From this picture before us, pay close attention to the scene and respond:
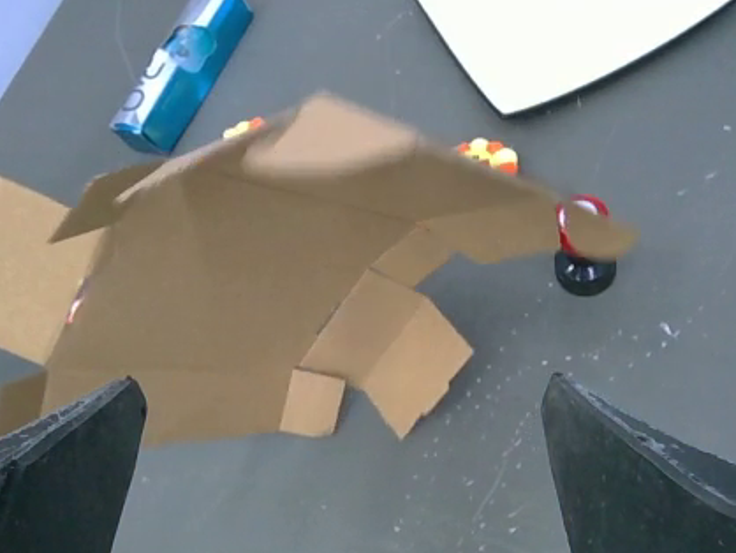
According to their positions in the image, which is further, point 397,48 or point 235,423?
point 397,48

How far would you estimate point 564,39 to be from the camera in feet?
1.861

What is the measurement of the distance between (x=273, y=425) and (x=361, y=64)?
1.162 feet

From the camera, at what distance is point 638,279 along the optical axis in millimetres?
474

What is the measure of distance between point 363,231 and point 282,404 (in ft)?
0.480

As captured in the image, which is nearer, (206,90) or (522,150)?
(522,150)

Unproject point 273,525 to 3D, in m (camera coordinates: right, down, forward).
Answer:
(-0.066, 0.175, 0.477)

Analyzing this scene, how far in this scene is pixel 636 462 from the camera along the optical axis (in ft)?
0.336

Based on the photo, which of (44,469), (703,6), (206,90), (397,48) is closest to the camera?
(44,469)

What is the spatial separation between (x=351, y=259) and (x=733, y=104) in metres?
0.312

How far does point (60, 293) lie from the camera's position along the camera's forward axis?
0.327 meters

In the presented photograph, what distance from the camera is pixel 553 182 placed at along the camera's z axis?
1.741ft

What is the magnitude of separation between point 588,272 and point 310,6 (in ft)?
1.397

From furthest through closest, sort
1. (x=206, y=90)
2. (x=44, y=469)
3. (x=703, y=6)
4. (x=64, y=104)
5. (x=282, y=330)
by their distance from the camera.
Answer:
1. (x=64, y=104)
2. (x=206, y=90)
3. (x=703, y=6)
4. (x=282, y=330)
5. (x=44, y=469)

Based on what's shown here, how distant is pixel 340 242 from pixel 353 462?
16.7 cm

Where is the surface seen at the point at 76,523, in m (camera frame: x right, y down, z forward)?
(-0.048, 0.041, 0.112)

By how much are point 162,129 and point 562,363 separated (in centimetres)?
43.8

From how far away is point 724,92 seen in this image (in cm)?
51.7

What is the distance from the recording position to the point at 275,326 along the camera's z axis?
434 mm

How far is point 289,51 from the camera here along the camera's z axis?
2.280 feet

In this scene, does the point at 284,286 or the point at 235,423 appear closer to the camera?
the point at 284,286

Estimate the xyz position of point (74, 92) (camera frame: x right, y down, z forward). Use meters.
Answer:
(-0.334, -0.209, 0.784)

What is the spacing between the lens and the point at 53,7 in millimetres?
918
